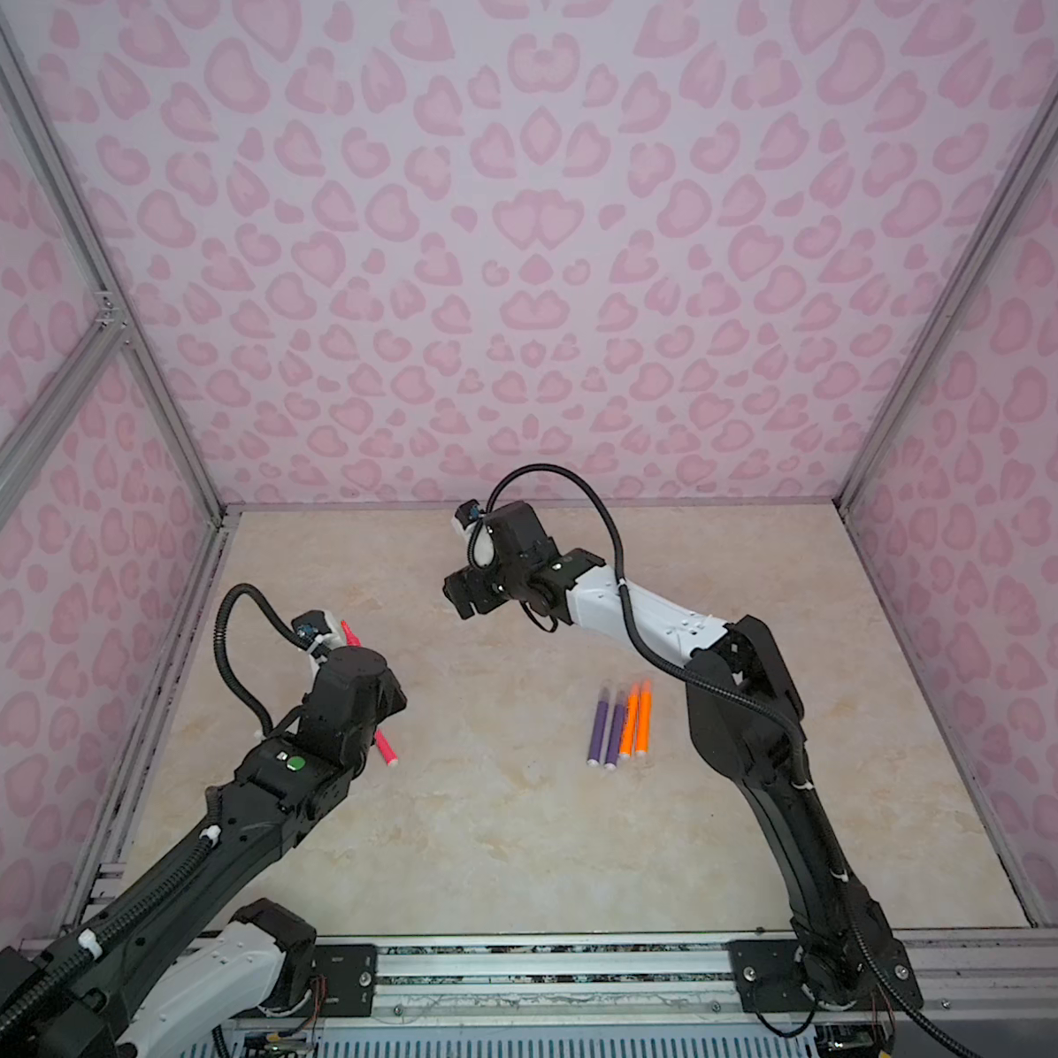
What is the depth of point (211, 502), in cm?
123.1
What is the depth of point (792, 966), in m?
0.75
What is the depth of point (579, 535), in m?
1.19
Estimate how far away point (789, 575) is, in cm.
113.1
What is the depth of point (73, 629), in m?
0.87
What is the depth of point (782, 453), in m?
1.19
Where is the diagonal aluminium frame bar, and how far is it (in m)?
(95, 353), 0.871 m
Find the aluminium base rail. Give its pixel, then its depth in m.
(405, 982), 0.760 m
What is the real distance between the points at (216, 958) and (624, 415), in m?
0.93
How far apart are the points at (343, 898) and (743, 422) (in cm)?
95.4
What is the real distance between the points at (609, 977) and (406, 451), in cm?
84.0
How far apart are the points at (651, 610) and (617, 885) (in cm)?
38.5
